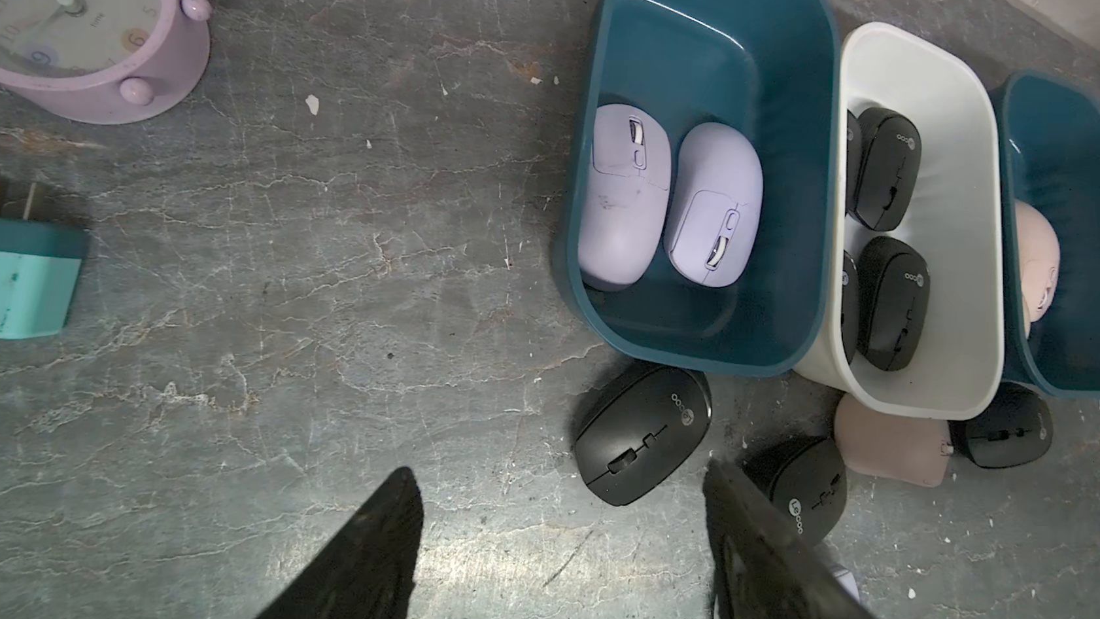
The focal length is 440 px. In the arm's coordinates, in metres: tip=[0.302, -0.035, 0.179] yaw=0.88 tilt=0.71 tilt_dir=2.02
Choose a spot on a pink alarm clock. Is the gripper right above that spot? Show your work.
Pink alarm clock: at (60, 2)
Spot straight below the gripper: (468, 390)
Gap right in the image ≈ -0.181 m
Gap up in the image ≈ 0.163 m
Image right, in the arm's axes = (cos(yaw), sin(yaw)) = (cos(0.88), sin(0.88)) = (0.637, 0.771)
Image up, in the arm's axes = (-sin(yaw), cos(yaw)) = (-0.771, 0.637)
Move = gap right × image right + gap up × image up = -0.181 × (0.637, 0.771) + 0.163 × (-0.771, 0.637) = (-0.241, -0.036) m
New position = tip + move = (0.302, -0.035) + (-0.241, -0.036) = (0.061, -0.071) m
Length of the move = √((-0.241)² + (-0.036)²) = 0.244 m
Lined up (within 0.02 m)? 0.244 ≥ 0.02, so no
